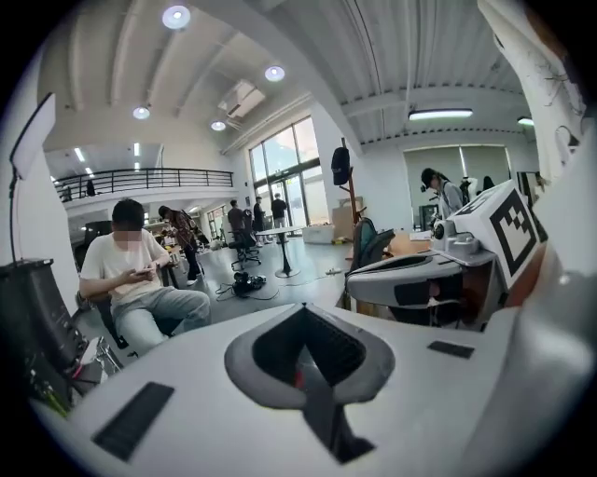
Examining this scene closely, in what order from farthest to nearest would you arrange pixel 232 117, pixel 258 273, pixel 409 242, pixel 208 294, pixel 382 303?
pixel 232 117 → pixel 258 273 → pixel 208 294 → pixel 409 242 → pixel 382 303

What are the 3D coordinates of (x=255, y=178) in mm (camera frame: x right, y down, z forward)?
(-2178, -2712, 6218)

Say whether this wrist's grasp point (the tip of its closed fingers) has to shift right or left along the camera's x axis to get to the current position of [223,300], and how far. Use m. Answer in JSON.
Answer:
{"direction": "left", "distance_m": 1.028}

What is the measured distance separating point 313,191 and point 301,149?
5.539 ft

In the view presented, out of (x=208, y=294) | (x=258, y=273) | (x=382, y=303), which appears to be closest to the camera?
(x=382, y=303)

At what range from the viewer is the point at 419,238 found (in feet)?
4.362

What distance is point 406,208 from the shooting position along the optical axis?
3344mm

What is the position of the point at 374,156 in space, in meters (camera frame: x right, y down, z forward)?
(2.070, -2.235, 3.434)

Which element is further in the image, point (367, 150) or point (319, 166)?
point (319, 166)

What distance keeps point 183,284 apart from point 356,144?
4.827 meters

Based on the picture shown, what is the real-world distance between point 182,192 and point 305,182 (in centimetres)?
503.4

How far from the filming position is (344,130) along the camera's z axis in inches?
88.13

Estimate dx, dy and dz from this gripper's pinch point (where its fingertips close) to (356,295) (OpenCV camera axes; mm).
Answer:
(49, 8, 22)

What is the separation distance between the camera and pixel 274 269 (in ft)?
8.311

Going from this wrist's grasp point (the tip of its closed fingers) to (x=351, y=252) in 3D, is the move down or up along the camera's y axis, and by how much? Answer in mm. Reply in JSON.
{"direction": "down", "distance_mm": 114}

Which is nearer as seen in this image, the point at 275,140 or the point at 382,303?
the point at 382,303

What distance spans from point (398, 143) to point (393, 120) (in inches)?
42.88

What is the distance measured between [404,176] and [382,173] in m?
0.601

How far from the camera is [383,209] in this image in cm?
366.1

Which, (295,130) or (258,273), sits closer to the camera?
(258,273)

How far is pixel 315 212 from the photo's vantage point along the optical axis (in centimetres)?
500.4

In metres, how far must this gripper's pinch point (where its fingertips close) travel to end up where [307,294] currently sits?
1.627

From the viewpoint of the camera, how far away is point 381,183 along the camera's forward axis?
353.6 cm

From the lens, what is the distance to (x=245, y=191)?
20.612ft

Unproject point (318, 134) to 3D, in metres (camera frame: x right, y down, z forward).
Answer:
(0.564, -3.323, 4.033)

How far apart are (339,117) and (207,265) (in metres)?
4.488

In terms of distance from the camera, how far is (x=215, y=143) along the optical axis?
5.462m
